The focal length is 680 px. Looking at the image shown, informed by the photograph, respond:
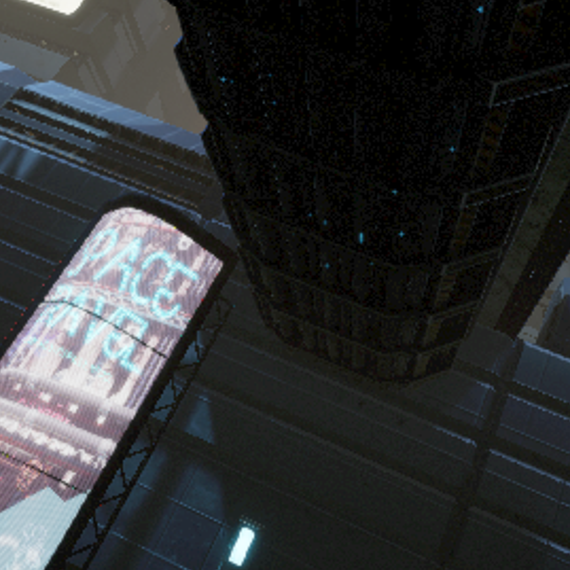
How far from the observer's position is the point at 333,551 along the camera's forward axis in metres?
10.3

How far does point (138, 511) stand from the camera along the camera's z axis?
428 inches

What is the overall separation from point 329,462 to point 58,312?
5303 mm

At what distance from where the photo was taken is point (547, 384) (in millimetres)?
10813

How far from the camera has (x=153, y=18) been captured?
34.6 meters

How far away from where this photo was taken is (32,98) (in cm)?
1493

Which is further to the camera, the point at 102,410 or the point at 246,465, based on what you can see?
the point at 102,410

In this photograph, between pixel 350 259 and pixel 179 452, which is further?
pixel 179 452

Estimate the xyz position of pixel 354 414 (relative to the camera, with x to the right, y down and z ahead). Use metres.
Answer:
(1.16, 2.01, 10.92)

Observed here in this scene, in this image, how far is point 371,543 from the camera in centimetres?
1034

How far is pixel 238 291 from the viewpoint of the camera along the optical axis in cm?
1199

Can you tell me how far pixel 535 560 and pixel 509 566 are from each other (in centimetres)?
38

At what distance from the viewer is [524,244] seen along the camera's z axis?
9000mm

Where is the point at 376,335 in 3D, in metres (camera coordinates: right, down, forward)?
(1.28, 0.66, 9.26)

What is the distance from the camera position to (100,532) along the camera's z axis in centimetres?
1080

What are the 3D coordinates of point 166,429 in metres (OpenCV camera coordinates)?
(-1.81, 2.22, 11.20)

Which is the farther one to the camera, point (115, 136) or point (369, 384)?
point (115, 136)

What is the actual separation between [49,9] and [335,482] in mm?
27914

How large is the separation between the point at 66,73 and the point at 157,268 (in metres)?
21.6

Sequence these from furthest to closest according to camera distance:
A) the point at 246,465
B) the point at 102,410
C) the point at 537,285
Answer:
the point at 102,410 > the point at 246,465 > the point at 537,285

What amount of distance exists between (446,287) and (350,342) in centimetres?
225

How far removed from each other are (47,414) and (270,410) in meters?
3.60

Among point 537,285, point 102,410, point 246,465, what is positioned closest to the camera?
point 537,285
